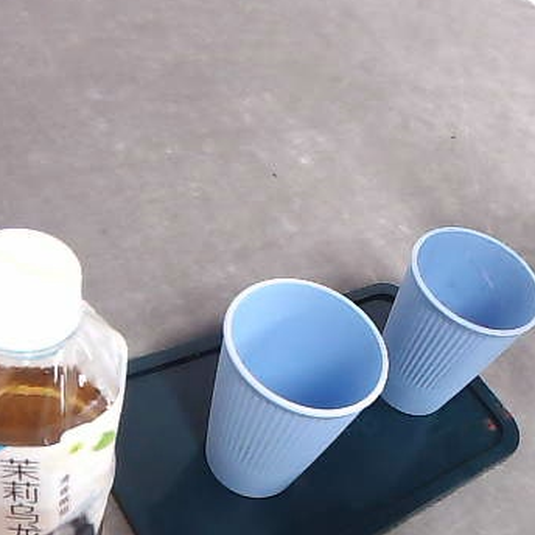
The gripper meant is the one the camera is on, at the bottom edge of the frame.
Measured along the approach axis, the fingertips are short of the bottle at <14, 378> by eight centimetres.
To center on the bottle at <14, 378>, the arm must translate left.
